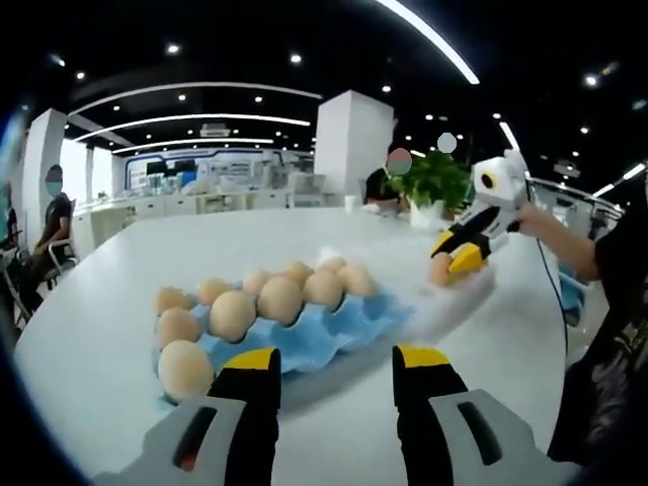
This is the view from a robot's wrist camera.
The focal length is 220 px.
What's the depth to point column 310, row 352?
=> ~0.148 m
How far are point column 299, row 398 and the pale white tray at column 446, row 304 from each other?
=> ~0.188 m
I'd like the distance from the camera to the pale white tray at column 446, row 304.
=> ~0.221 m
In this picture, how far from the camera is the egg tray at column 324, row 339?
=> ~0.163 m
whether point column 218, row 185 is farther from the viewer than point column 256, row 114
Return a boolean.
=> false
